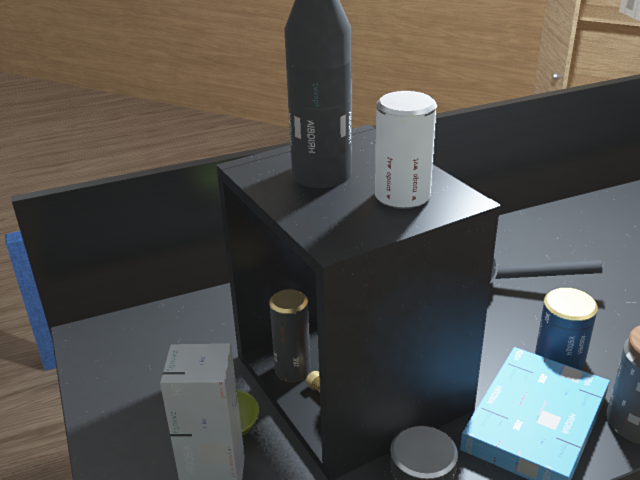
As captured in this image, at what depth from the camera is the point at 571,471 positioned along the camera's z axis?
0.89 meters

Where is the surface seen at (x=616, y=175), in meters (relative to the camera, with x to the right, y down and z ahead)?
(0.690, -0.150, 1.693)

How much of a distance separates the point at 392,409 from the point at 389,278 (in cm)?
20.9

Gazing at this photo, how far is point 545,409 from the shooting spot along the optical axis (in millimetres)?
979

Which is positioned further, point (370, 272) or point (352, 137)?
point (352, 137)

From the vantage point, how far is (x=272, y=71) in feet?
11.96

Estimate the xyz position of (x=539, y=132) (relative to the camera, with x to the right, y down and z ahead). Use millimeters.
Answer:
(464, -227, 1536)

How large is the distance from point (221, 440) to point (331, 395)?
0.14 m

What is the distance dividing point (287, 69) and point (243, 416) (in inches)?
19.12

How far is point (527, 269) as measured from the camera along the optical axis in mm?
1225

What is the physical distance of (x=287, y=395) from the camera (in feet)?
3.40

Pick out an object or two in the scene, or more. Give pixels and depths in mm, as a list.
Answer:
- can (566, 327): 1034 mm

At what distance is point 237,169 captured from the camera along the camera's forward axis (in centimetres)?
94.3

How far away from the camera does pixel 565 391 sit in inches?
39.62

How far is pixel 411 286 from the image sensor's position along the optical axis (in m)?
0.83

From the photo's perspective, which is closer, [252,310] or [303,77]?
[303,77]

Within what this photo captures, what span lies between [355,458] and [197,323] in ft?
1.30

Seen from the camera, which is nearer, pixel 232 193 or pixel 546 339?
pixel 232 193
